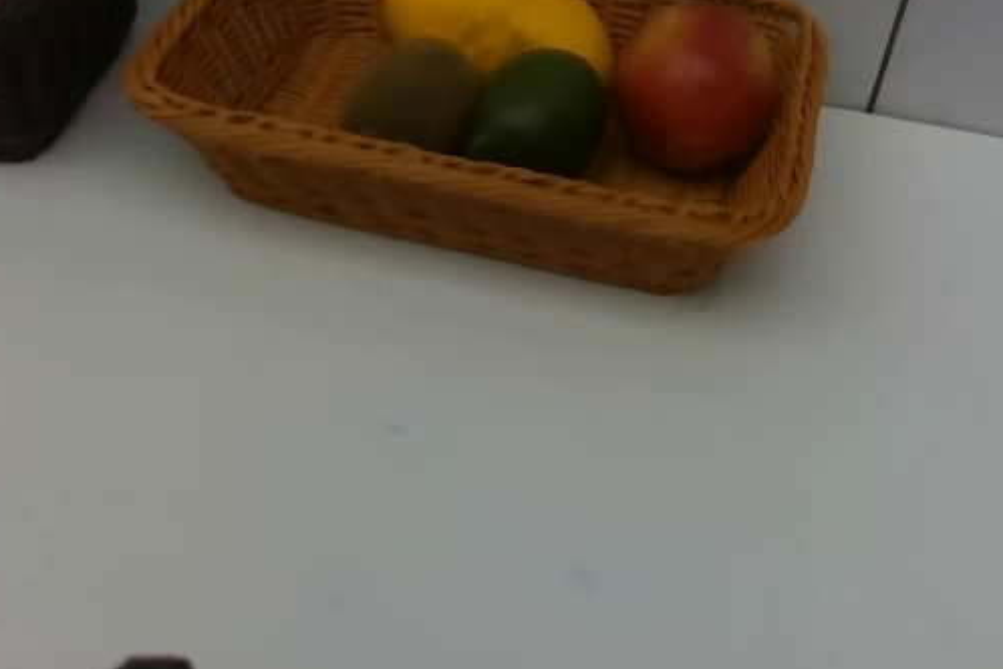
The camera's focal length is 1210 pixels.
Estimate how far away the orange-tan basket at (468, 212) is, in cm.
54.5
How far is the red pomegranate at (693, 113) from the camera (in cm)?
56.0
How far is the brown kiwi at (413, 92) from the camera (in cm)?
56.8
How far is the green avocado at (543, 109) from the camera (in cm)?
56.7
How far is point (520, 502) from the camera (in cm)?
47.3
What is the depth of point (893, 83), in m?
0.67
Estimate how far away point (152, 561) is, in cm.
43.9
